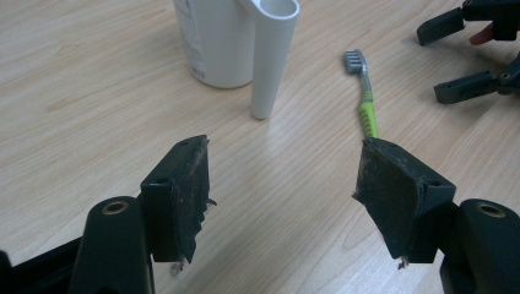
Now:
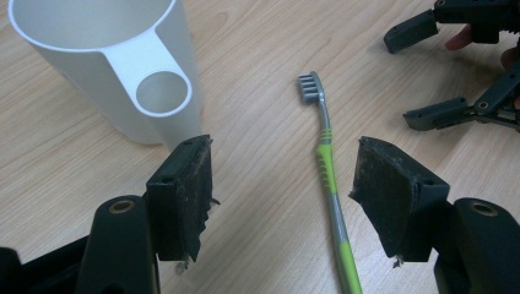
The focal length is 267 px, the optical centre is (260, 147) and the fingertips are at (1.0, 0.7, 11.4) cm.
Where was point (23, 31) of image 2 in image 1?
out of view
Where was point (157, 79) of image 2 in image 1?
out of view
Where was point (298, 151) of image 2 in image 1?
[343, 108]
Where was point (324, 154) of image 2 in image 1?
[367, 109]
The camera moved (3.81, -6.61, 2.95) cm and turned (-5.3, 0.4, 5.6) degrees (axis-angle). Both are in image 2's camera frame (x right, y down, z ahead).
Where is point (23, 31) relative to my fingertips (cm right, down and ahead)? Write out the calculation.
In image 1: out of view, so can't triangulate
Depth by eye ≈ 11.7 cm
Right of the camera = (x − centre x) × depth / focal length = (23 − 260) × 11.7 / 267 = -10.4 cm
Down from the camera = (y − centre y) × depth / focal length = (31 − 147) × 11.7 / 267 = -5.1 cm
Offset = (right, down, depth) − fingertips = (-10.4, -5.1, 11.7) − (1.0, 0.7, 11.4) = (-11.4, -5.8, 0.3) cm
Would closing now pinch that exact spot? no
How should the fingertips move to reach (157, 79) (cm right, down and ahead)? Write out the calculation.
In image 1: out of view, so can't triangulate
Depth by eye ≈ 10.7 cm
Right of the camera = (x − centre x) × depth / focal length = (157 − 260) × 10.7 / 267 = -4.1 cm
Down from the camera = (y − centre y) × depth / focal length = (79 − 147) × 10.7 / 267 = -2.7 cm
Offset = (right, down, depth) − fingertips = (-4.1, -2.7, 10.7) − (1.0, 0.7, 11.4) = (-5.1, -3.4, -0.7) cm
Would closing now pinch that exact spot? no
